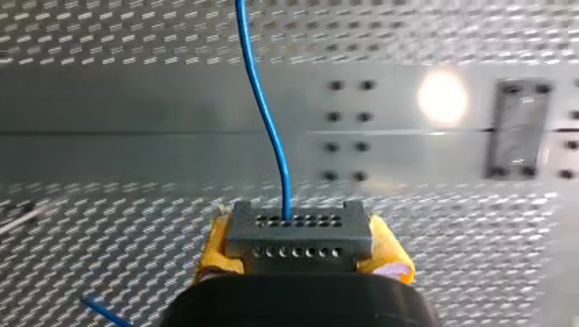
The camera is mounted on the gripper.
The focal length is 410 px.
What depth would a depth sensor at the camera report for pixel 40,275, in mm? A rough figure will do. Return JSON. -> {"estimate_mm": 445}
Pixel 70,275 — depth, in mm? A rough figure will do. Return JSON. -> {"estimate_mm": 445}
how far away is pixel 8,194 from the camera in this shot
(in mm) A rough figure will do. Return JSON. -> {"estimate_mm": 425}
